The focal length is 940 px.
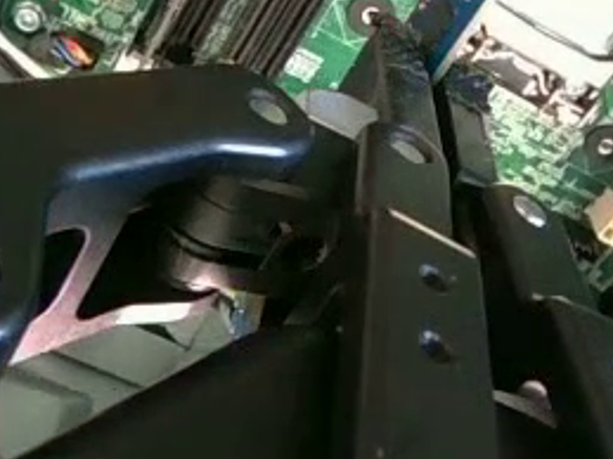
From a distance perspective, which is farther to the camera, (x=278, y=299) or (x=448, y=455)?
(x=278, y=299)

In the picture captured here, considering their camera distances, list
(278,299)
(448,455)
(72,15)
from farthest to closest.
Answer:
(72,15)
(278,299)
(448,455)

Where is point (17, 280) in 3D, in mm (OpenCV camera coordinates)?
(-22, 4, 74)

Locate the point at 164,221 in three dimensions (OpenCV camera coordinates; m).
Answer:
(-0.016, -0.001, 0.110)

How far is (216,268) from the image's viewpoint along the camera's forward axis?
4.37 inches

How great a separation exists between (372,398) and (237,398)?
0.45 inches

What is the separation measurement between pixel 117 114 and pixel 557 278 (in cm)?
5.5

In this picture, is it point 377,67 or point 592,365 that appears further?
point 377,67

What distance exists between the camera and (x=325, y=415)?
0.081 m

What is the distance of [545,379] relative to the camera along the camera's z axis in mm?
96

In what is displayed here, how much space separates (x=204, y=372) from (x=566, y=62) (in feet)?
0.576

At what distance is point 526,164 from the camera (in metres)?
0.256

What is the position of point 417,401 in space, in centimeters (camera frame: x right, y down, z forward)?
(0.9, 1.4, 7.6)

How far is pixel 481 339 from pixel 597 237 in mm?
191

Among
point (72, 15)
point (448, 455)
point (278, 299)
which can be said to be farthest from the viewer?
point (72, 15)

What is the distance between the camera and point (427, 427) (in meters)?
0.074

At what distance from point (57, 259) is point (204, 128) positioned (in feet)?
0.069

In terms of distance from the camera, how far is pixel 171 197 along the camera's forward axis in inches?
4.24

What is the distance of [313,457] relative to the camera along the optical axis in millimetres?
76

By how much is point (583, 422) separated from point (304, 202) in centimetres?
4.1

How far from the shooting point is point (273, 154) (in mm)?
108

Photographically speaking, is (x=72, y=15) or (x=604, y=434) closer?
(x=604, y=434)

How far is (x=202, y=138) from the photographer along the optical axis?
0.335 feet
